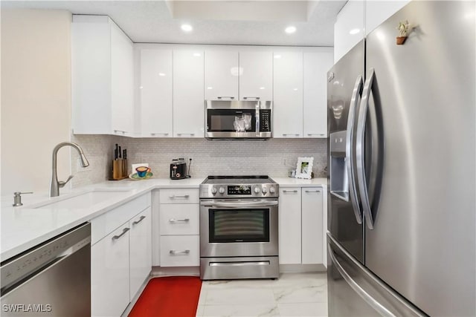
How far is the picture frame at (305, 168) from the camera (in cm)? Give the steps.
Edges: (304, 156), (304, 179)
Real size ≈ 27.2 cm
Size in the image = 179 - 156 = 23 px
Focal length ≈ 240 px
Distance = focal length * real size / size in the image = 240 * 27.2 / 23 = 283.8 cm
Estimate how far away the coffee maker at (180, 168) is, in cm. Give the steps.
Edges: (169, 168), (190, 168)
Real size ≈ 24.9 cm
Size in the image = 190 - 169 = 21 px
Distance = focal length * real size / size in the image = 240 * 24.9 / 21 = 284.6 cm
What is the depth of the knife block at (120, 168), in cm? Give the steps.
Edges: (119, 157), (119, 180)
Real size ≈ 25.7 cm
Size in the image = 180 - 157 = 23 px
Distance = focal length * real size / size in the image = 240 * 25.7 / 23 = 268.2 cm
